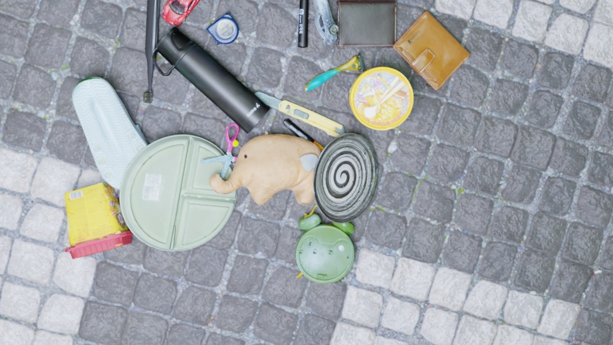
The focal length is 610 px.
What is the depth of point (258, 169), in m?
1.142
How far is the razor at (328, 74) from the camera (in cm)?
122.1
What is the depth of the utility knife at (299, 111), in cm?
122.9
